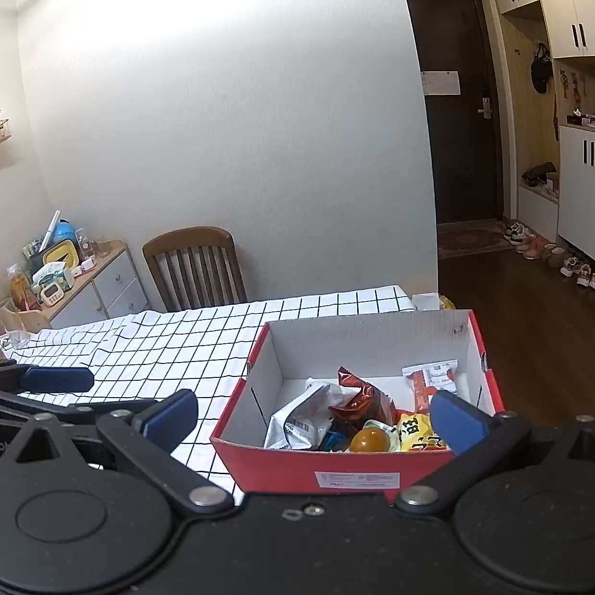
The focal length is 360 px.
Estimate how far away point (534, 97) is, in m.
2.116
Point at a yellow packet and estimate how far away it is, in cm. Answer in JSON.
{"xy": [415, 432], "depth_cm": 33.9}
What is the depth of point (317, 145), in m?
1.195
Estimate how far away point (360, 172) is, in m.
1.244
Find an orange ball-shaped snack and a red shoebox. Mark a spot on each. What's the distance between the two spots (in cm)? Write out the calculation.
Orange ball-shaped snack: at (369, 440), depth ~ 33.7 cm
Red shoebox: at (375, 347), depth ~ 47.9 cm
Difference in the image plane ~ 8.4 cm
Depth difference = 47.9 - 33.7 = 14.2 cm
Straight-line distance = sqrt(difference in the image plane**2 + depth difference**2) = sqrt(8.4**2 + 14.2**2) = 16.5 cm
